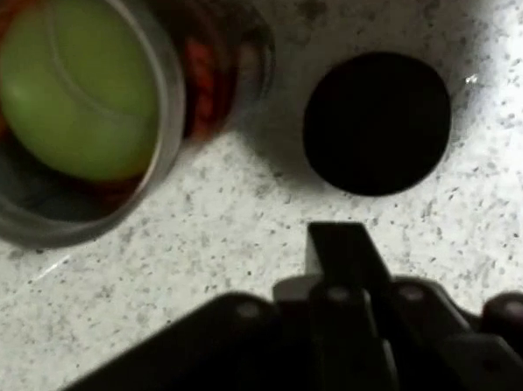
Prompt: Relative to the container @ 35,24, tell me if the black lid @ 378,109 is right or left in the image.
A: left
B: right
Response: B

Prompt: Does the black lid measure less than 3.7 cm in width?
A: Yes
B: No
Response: B

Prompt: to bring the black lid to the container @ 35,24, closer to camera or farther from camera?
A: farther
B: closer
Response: B

